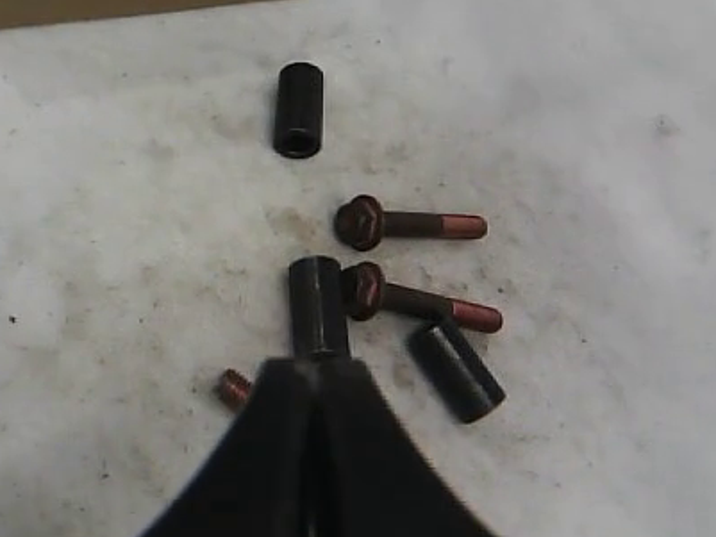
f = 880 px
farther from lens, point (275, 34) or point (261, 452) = point (275, 34)
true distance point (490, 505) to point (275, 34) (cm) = 19.2
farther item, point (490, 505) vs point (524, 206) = point (524, 206)
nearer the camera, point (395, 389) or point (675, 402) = point (395, 389)
